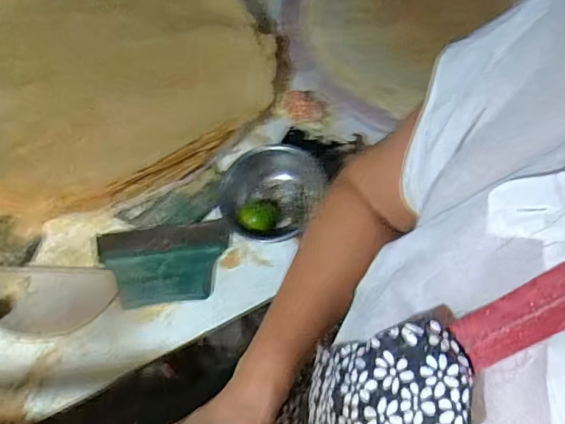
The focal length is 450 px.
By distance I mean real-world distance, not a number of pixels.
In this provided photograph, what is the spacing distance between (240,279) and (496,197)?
51.1cm

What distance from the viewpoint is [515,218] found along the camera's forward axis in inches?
7.73

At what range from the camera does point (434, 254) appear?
0.233 metres

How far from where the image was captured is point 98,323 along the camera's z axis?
62.9cm

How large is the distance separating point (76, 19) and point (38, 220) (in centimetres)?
47.8

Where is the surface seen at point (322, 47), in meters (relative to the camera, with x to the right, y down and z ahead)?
(0.080, -0.331, 0.900)

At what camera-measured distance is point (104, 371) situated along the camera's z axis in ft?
1.976

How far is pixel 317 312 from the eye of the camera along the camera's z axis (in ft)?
1.204

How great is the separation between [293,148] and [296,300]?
39.9 cm

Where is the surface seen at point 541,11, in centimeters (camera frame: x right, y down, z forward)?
(12.0, -9.3, 20.7)

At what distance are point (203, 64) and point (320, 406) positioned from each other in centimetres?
67.7

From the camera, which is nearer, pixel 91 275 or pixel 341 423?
pixel 341 423

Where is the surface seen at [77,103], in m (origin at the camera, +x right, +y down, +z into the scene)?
(-0.367, -0.194, 0.801)

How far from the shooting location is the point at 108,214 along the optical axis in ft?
2.370

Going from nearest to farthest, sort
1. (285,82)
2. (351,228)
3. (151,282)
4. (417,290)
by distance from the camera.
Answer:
(417,290) < (351,228) < (151,282) < (285,82)

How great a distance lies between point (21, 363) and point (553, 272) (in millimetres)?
643

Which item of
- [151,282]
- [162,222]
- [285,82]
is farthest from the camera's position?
[285,82]

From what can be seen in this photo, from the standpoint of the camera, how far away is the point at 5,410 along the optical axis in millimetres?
565

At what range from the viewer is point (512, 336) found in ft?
0.640

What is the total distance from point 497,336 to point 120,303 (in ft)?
1.825

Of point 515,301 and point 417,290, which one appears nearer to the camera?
point 515,301

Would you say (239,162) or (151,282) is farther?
(239,162)

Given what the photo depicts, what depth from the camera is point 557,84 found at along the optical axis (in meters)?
0.198
